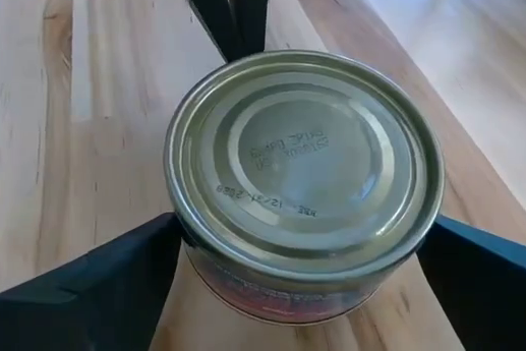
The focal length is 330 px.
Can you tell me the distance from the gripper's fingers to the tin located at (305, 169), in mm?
I estimate 28 mm.

